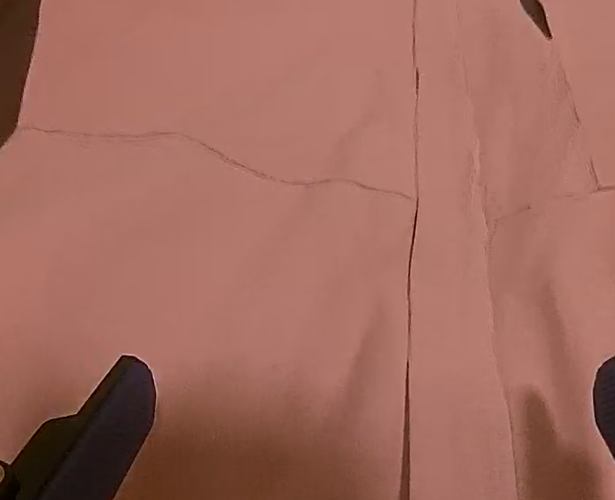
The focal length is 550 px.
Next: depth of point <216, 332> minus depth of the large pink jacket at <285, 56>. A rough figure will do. -8 centimeters
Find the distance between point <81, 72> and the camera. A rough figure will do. 23 centimeters
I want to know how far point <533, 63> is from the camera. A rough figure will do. 23 centimeters
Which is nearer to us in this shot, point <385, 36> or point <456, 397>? Point <456, 397>
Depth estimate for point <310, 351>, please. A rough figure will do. 15 centimeters
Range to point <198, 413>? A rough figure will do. 14 centimeters
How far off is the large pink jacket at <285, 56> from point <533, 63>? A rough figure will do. 12 centimeters
